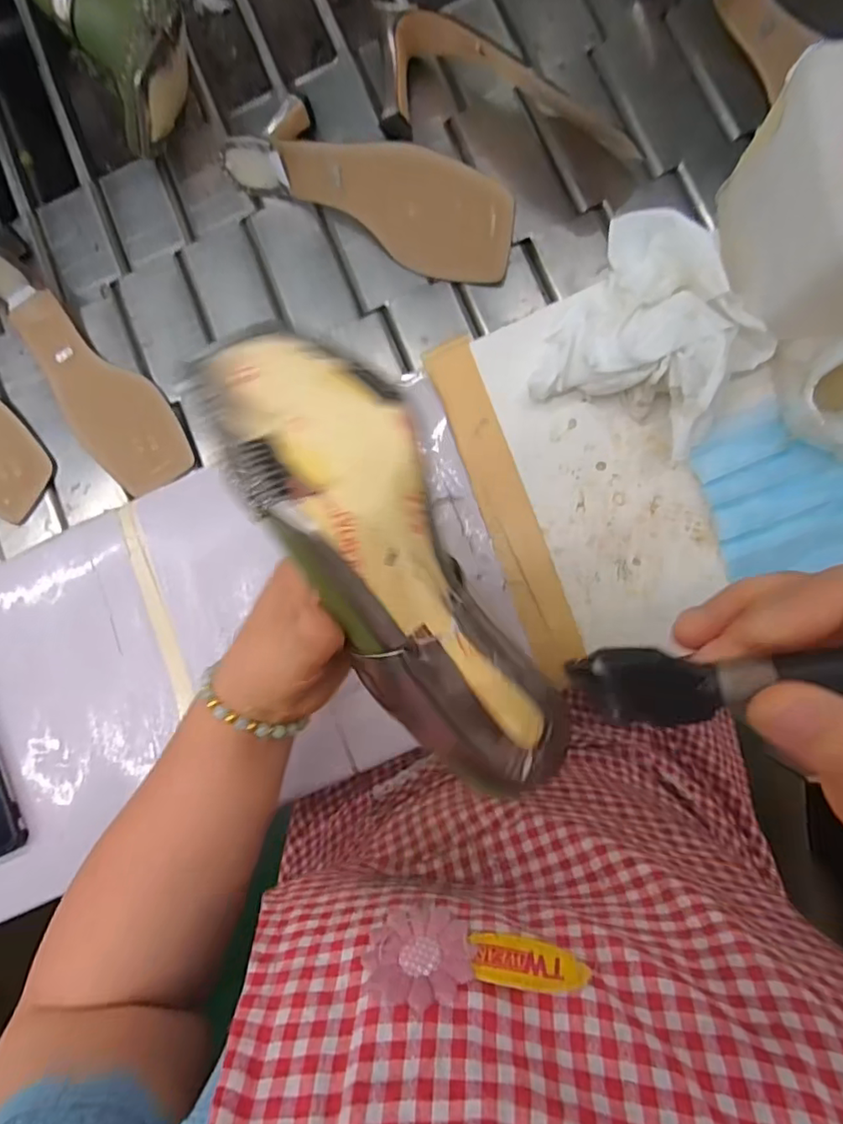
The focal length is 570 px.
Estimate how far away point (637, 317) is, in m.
0.341
